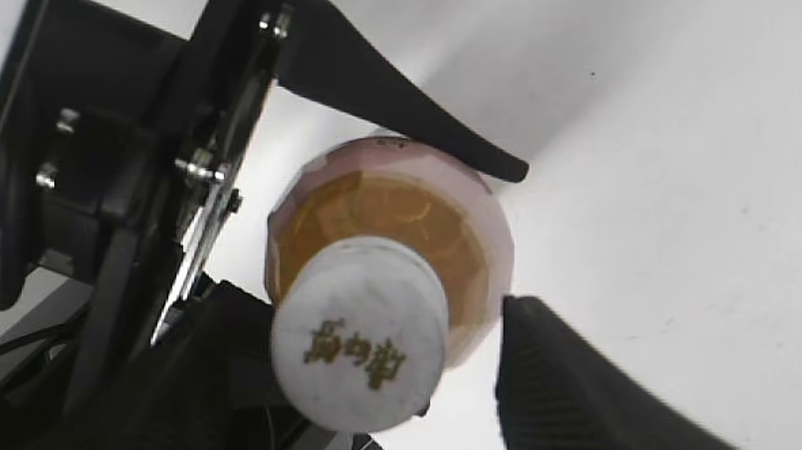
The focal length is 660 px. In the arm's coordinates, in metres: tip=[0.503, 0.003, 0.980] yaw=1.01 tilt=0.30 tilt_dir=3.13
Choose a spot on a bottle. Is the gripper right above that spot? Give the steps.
Bottle: pixel (390, 256)
Going straight down, the gripper lands at: (364, 350)
Error right in the image ~ 0.005 m
Error up in the image ~ 0.018 m
Image right, in the arm's axes = (cos(yaw), sin(yaw)) = (cos(1.01), sin(1.01)) = (0.532, 0.847)
Image up, in the arm's axes = (-sin(yaw), cos(yaw)) = (-0.847, 0.532)
Move = error right * image right + error up * image up = 0.005 * (0.532, 0.847) + 0.018 * (-0.847, 0.532) = (-0.013, 0.014) m
Target = tip + move = (0.503, 0.003) + (-0.013, 0.014) = (0.490, 0.017) m
Distance to move = sqrt((-0.013)**2 + 0.014**2) = 0.019 m
Lined up (within 0.02 m)? 0.019 < 0.02, so yes
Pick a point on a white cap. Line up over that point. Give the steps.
White cap: pixel (360, 331)
Going straight down, the gripper lands at: (364, 350)
Error right in the image ~ 0.001 m
Error up in the image ~ 0.008 m
Image right, in the arm's axes = (cos(yaw), sin(yaw)) = (cos(1.01), sin(1.01)) = (0.532, 0.847)
Image up, in the arm's axes = (-sin(yaw), cos(yaw)) = (-0.847, 0.532)
Move = error right * image right + error up * image up = 0.001 * (0.532, 0.847) + 0.008 * (-0.847, 0.532) = (-0.006, 0.005) m
Target = tip + move = (0.503, 0.003) + (-0.006, 0.005) = (0.497, 0.008) m
Distance to move = sqrt((-0.006)**2 + 0.005**2) = 0.008 m
Lined up before moving (within 0.02 m)? 0.008 < 0.02, so yes
